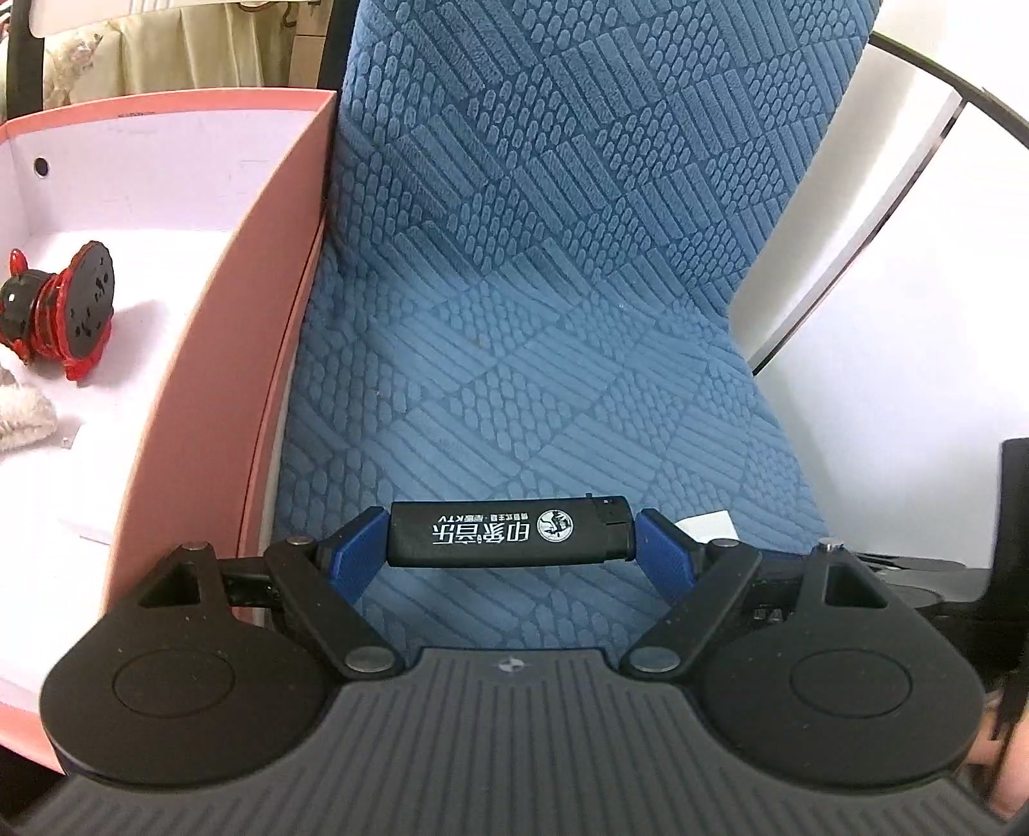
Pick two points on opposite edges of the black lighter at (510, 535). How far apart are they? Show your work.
Physical size ~ 1.9 cm
Endpoints: (509, 500), (511, 567)
Size in the image = sqrt((511 - 509)**2 + (567 - 500)**2) = 67 px
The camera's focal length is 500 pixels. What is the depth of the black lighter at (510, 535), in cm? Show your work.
Depth = focal length * physical size / size in the image = 500 * 1.9 / 67 = 14.2 cm
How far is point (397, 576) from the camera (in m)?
0.188
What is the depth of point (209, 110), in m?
0.216
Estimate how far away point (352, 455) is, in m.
0.217
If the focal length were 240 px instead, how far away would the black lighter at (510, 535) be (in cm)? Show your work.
Depth = focal length * physical size / size in the image = 240 * 1.9 / 67 = 6.8 cm
